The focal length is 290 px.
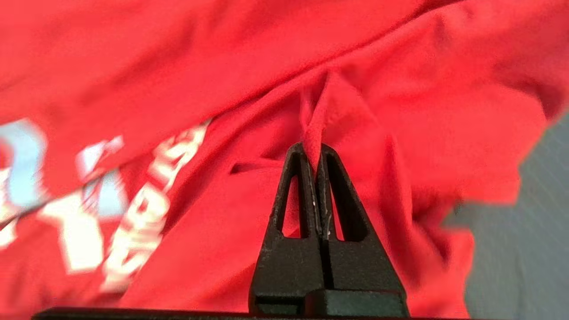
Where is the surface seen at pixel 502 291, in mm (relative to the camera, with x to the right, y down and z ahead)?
(135, 82, 176)

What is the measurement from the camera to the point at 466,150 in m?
0.132

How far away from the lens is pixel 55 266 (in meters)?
0.159

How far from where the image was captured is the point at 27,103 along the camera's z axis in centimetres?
14.8

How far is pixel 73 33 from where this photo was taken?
143 millimetres

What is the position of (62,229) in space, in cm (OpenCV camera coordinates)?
(-12.1, 3.8, 15.5)

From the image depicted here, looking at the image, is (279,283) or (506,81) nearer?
(279,283)

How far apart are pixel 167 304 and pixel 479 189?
16.0 cm

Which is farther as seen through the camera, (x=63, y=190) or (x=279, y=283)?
(x=63, y=190)

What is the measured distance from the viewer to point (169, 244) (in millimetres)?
142

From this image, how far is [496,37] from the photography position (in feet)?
0.408

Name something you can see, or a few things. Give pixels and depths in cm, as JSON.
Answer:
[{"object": "red T-shirt", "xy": [400, 111], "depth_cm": 13.7}]

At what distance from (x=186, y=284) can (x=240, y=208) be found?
0.151 feet

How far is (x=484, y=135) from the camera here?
0.131 metres

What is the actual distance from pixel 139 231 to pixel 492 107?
0.608ft

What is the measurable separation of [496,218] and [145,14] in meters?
0.223

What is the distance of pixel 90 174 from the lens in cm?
14.6

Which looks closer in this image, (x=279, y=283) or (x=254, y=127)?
(x=279, y=283)
